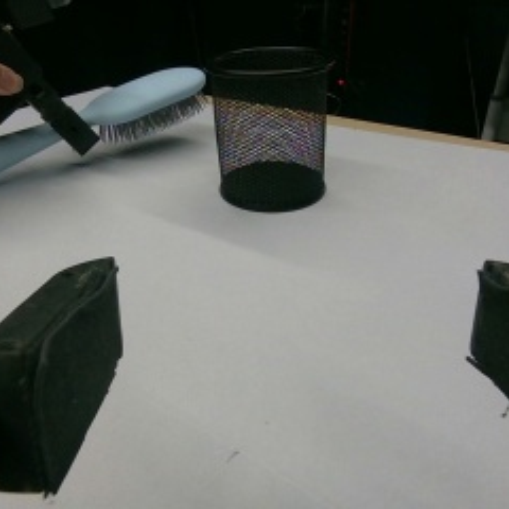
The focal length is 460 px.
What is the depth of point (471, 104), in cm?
175.3
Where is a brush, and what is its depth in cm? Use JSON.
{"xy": [155, 100], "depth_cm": 40.6}
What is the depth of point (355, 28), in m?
1.884
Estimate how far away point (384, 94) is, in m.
1.891
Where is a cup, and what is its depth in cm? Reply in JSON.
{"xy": [268, 79], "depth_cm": 28.3}
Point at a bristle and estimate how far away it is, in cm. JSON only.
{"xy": [119, 132], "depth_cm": 41.8}
